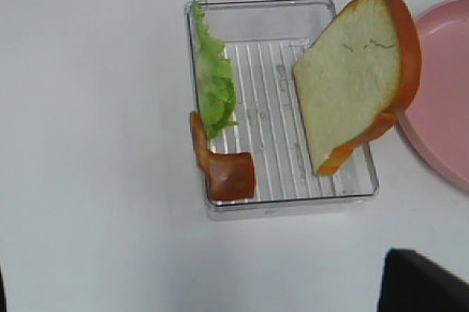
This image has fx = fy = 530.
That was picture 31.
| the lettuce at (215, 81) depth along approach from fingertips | 29 cm |
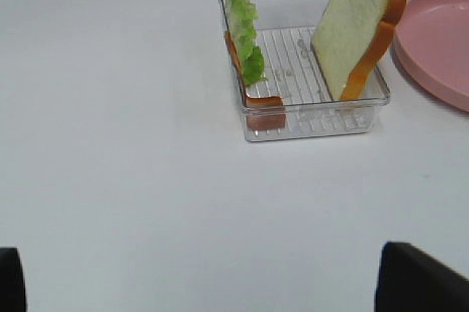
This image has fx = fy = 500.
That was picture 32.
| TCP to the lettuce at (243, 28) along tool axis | 38 cm |
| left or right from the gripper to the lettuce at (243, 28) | right |
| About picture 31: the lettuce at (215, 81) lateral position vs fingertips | right by 2 cm |
